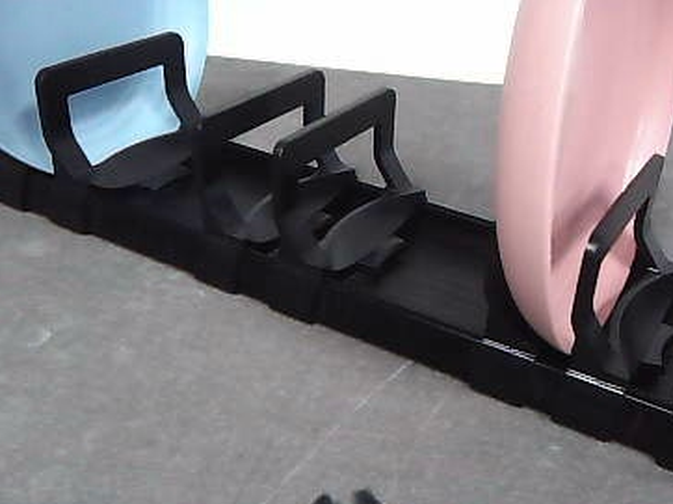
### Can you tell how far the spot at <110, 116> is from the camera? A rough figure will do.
That's 48 cm.

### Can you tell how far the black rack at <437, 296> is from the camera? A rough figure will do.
That's 40 cm.

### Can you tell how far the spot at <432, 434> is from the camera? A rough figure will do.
That's 32 cm.

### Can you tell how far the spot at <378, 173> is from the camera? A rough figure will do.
That's 53 cm.

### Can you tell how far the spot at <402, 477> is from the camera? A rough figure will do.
That's 30 cm.

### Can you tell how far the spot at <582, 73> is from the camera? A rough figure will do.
That's 35 cm.

